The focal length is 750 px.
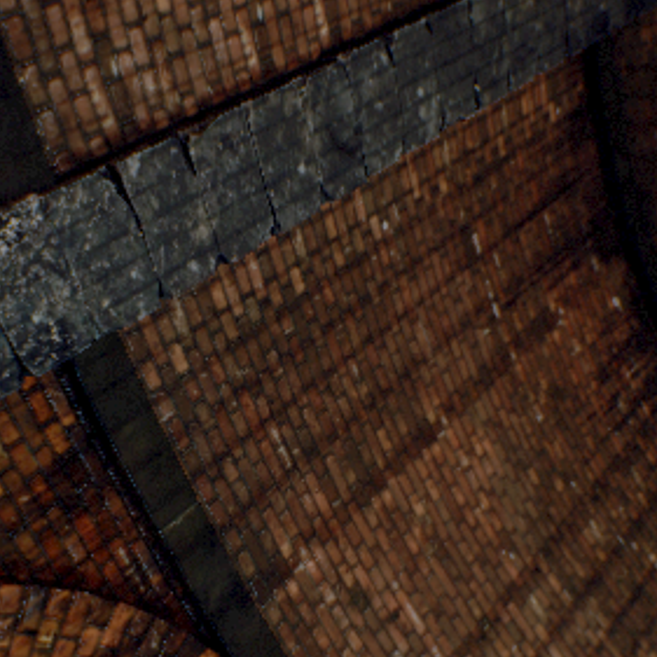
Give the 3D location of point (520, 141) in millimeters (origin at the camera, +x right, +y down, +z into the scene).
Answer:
(1390, -1345, 5890)

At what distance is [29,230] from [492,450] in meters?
3.71

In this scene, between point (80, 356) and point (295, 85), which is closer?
point (80, 356)

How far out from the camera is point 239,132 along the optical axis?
370 cm

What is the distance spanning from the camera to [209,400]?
3.95 m

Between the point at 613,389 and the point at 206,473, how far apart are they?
400 cm

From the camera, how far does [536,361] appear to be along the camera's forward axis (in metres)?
5.97

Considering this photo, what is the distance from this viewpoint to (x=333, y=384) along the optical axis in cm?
459

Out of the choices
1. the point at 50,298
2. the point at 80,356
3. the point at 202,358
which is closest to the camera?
the point at 50,298

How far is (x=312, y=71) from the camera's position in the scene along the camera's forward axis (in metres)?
4.05

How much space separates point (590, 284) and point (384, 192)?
2.54m

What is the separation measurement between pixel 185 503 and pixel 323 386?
120 centimetres

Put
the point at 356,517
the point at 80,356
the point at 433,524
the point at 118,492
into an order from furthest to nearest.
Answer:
the point at 433,524, the point at 356,517, the point at 118,492, the point at 80,356

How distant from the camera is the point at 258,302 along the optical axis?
4.18 meters

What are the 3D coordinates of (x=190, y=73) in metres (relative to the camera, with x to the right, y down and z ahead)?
(-0.67, -1.19, 3.66)

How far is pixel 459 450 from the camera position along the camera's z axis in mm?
5292

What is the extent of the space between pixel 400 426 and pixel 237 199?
1.99 m

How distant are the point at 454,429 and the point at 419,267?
1153 mm

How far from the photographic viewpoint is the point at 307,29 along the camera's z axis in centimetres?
418

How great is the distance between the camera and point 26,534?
3.25 m

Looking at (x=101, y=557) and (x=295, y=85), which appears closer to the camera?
(x=101, y=557)

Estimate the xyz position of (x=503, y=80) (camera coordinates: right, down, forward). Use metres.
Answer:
(1.13, -1.60, 5.30)

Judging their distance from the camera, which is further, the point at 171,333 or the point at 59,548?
the point at 171,333
